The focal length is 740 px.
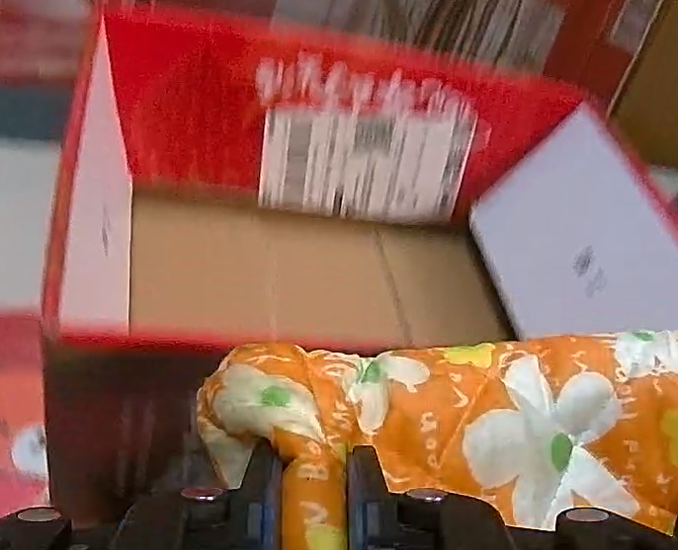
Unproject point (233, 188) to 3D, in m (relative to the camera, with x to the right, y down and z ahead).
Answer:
(-0.065, -0.054, 0.451)

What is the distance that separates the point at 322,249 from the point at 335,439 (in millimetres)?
309

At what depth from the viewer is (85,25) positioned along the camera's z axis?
630mm

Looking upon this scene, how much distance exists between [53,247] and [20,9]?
1.566 ft

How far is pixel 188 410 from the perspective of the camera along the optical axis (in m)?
0.24

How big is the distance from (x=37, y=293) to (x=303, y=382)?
258 mm

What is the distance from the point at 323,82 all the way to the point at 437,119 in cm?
7.7

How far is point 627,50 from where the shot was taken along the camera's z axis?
0.74m

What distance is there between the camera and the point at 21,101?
1.659ft

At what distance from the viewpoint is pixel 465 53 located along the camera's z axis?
28.46 inches

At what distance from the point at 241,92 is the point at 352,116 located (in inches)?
2.66

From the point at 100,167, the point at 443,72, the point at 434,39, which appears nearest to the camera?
the point at 100,167

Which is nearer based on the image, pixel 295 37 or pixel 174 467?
pixel 174 467

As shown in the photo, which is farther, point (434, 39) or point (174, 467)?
point (434, 39)

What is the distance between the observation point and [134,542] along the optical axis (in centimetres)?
8.6

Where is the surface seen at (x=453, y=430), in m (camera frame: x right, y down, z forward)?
(0.027, 0.037, 0.173)

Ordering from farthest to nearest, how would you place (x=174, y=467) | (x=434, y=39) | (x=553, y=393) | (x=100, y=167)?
(x=434, y=39) → (x=100, y=167) → (x=174, y=467) → (x=553, y=393)

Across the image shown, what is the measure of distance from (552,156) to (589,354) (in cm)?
29.2

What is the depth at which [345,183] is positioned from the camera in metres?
0.46

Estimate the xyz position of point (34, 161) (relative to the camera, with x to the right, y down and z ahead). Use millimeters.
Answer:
(-201, -76, 457)

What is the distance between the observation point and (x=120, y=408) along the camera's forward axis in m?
0.23

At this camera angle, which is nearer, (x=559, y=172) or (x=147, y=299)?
(x=147, y=299)

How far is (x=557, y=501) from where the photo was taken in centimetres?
17.7
